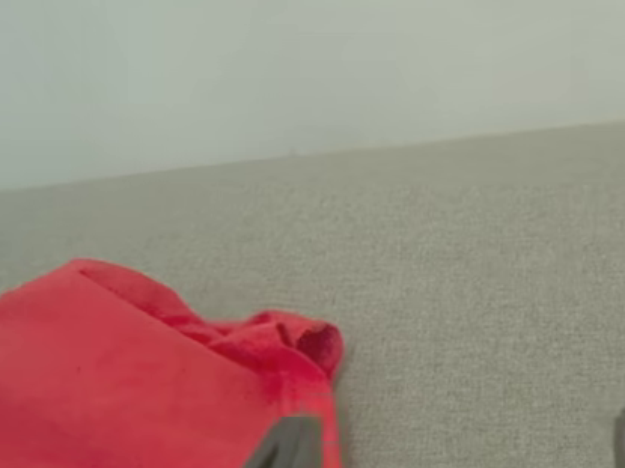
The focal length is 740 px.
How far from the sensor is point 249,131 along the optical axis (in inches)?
27.73

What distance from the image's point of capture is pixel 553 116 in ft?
2.03

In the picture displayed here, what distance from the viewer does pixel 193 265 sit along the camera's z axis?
39.1 centimetres

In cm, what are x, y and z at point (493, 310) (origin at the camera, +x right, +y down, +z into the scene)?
(7.3, 2.9, 29.7)

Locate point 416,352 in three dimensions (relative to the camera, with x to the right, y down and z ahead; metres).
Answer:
(0.040, 0.045, 0.288)

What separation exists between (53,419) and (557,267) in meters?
0.20

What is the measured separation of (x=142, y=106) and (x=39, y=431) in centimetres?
50.6

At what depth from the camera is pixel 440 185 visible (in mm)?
408

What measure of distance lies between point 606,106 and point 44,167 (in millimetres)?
513

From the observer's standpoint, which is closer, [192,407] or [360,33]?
[192,407]

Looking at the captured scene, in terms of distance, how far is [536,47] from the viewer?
598mm

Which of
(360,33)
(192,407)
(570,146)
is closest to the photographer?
(192,407)

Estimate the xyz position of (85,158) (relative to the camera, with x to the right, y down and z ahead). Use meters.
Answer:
(-0.200, -0.062, 0.761)

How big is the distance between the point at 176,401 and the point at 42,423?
0.133 ft

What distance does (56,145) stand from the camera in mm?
762

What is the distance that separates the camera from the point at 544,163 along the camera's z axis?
0.41 meters

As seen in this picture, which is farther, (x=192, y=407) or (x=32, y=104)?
(x=32, y=104)

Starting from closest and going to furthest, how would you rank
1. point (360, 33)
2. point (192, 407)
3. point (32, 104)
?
point (192, 407)
point (360, 33)
point (32, 104)

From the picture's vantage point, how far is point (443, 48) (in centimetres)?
62.2

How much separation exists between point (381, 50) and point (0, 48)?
0.32 metres

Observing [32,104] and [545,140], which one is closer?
[545,140]

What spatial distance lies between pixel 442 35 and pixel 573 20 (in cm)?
10.3

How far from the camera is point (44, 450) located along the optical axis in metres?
0.24
